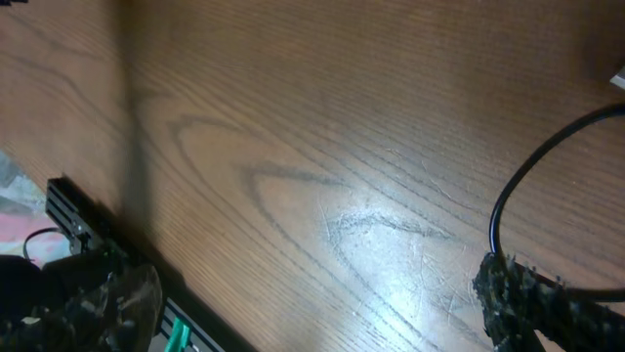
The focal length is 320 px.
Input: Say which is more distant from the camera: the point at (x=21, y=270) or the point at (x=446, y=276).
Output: That's the point at (x=21, y=270).
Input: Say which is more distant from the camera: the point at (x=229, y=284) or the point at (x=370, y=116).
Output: That's the point at (x=229, y=284).
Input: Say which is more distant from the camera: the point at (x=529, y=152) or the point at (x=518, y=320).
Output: That's the point at (x=529, y=152).
